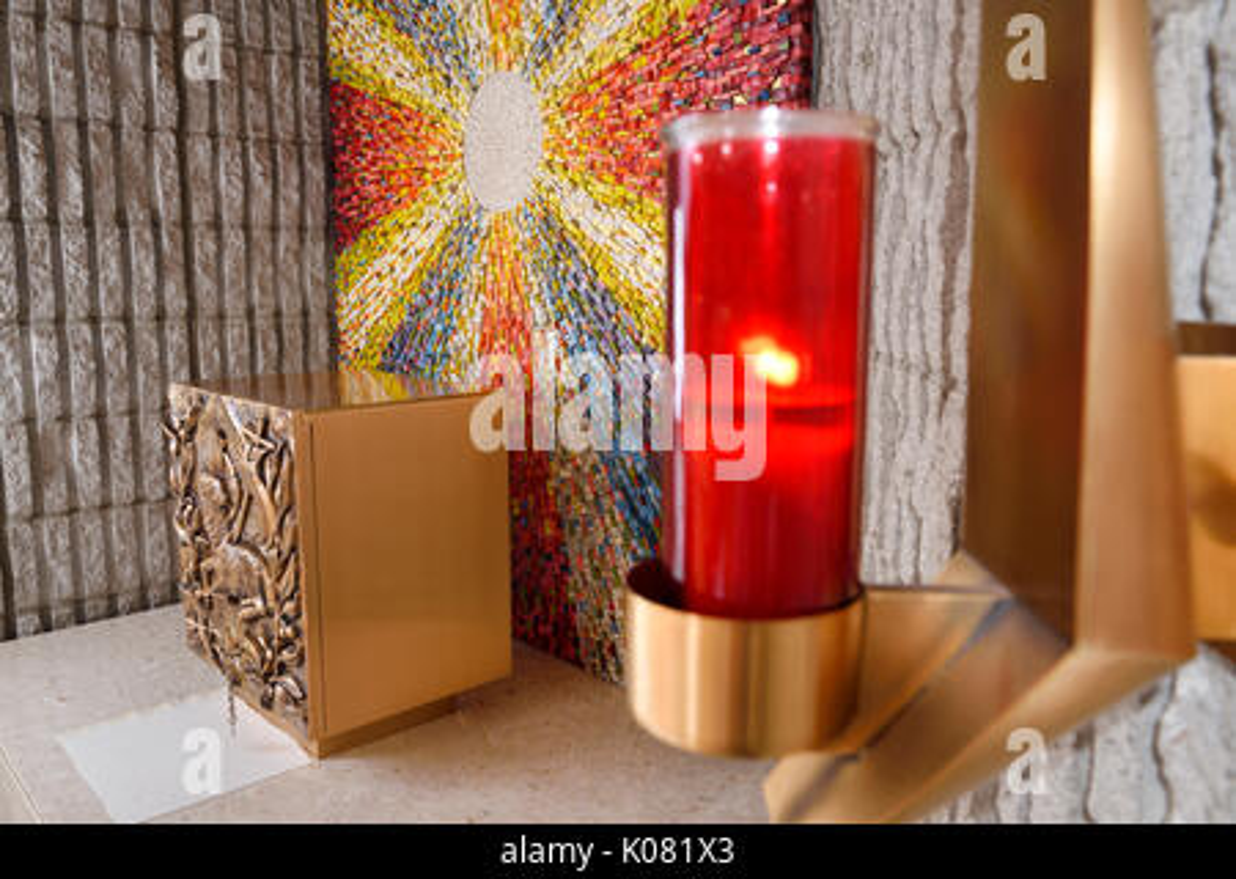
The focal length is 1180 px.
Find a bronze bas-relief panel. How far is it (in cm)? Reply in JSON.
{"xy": [240, 545], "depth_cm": 101.8}
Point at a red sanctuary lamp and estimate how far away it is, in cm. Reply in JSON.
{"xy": [773, 396], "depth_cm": 48.9}
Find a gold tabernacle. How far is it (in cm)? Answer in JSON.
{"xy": [341, 548], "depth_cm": 96.8}
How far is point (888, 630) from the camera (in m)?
0.520
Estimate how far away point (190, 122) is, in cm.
131.1
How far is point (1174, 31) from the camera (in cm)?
56.2
